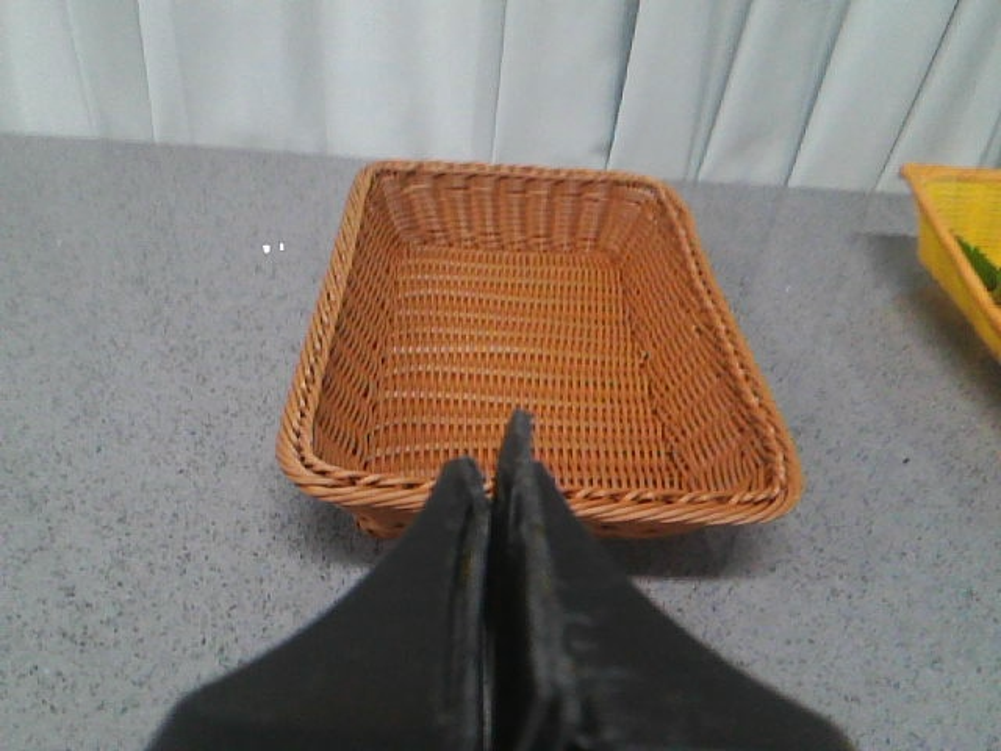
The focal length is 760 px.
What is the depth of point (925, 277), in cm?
65.9
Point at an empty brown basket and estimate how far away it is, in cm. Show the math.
Position in the image: (322, 360)
Edges: (302, 349), (748, 349)
Apparent size = 748 - 302 = 446 px
Real size ~ 24.5 cm
Distance from the camera = focal length * real size / apparent size = 760 * 24.5 / 446 = 41.7 cm
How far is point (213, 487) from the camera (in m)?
0.405
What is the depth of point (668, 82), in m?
0.710
